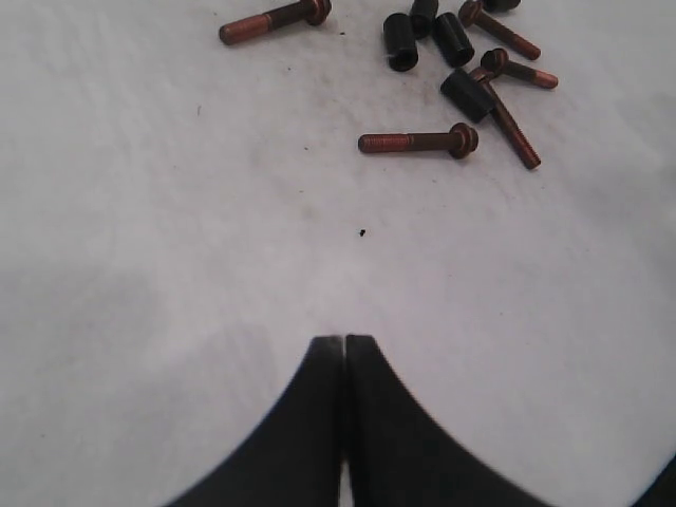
Looking at this photo, is the bolts seen at (416, 142) or pixel (3, 408) farther from where the picture was taken? Reply in plain English. The bolts seen at (416, 142), it's more distant.
At what distance from the camera does pixel (438, 175) appear? Answer in metres. Reply in plain English. About 0.282 m from the camera.
please estimate depth for the white worktop seen at (158, 265)
Answer in metres. Reply in plain English. Approximately 0.185 m.
What's the camera depth reading for pixel (515, 339)? Answer in metres. Reply in plain English. Approximately 0.245 m.
Of pixel (473, 118) and pixel (155, 248), is the latter farther from the camera? Reply YES or NO. NO
